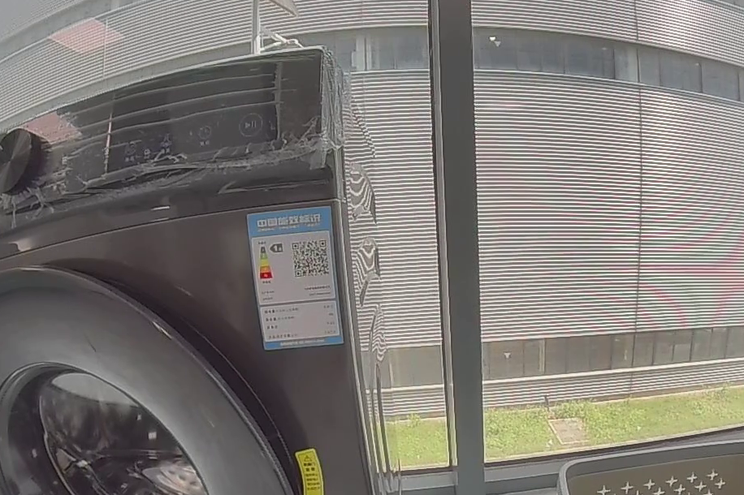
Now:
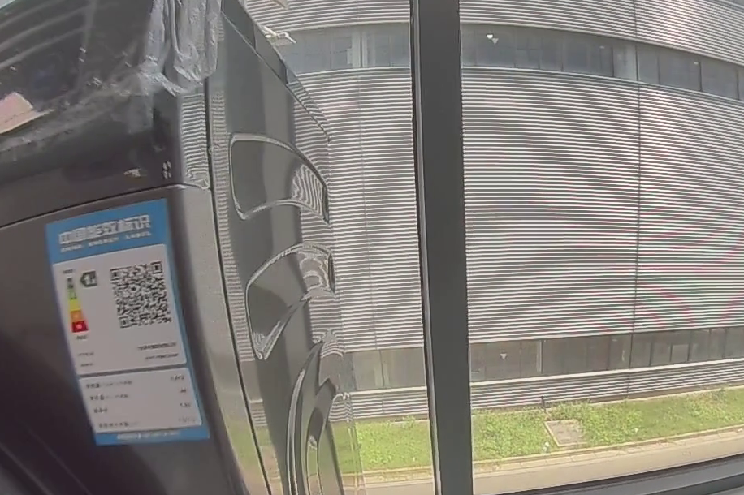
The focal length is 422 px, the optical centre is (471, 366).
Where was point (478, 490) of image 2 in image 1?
[488, 461]
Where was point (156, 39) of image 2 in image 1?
[325, 117]
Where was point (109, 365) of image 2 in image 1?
[284, 299]
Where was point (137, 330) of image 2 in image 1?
[306, 278]
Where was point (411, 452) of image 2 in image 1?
[429, 421]
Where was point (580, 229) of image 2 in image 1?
[574, 229]
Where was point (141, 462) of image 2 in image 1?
[293, 362]
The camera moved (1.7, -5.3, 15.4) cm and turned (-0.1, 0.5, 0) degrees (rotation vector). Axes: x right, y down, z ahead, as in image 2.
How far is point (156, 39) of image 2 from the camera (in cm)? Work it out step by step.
Same point in image 1: (325, 117)
Lens distortion: too large to triangulate
Depth ≈ 11.7 cm
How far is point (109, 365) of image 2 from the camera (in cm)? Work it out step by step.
Same point in image 1: (284, 299)
Lens distortion: too large to triangulate
Depth ≈ 15.9 cm
